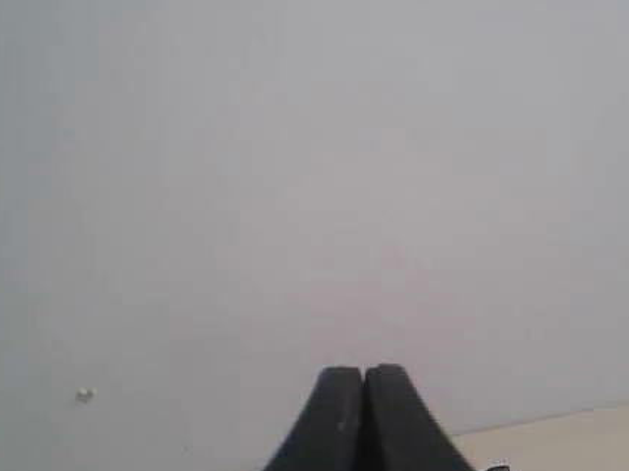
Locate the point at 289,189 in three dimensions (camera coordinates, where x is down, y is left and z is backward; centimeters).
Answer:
(-4.3, 2.3, -67.6)

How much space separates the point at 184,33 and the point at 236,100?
0.074 meters

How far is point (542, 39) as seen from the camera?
602mm

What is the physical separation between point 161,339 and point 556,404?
38.8 centimetres

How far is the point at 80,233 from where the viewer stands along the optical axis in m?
0.721

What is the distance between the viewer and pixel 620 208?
0.627m

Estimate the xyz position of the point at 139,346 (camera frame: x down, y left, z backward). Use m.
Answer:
(0.111, 0.175, -0.744)

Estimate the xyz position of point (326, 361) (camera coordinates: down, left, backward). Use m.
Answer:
(0.123, -0.012, -0.714)

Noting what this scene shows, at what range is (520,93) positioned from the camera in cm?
61.7

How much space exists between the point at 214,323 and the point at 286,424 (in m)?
0.126

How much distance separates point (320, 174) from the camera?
26.30 inches

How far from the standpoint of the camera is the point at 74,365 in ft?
2.497

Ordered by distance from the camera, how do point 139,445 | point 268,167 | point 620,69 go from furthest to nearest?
1. point 139,445
2. point 268,167
3. point 620,69

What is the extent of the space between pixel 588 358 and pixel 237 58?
16.62 inches

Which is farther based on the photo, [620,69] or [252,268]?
[252,268]

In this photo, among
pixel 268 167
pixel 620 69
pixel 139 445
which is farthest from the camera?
pixel 139 445

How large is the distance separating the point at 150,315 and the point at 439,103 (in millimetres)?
349

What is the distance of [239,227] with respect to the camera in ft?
2.277

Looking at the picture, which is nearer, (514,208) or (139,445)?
(514,208)

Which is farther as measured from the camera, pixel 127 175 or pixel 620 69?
pixel 127 175

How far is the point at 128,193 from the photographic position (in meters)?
0.702

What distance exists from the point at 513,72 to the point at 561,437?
1.069 ft

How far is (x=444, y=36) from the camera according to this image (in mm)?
615
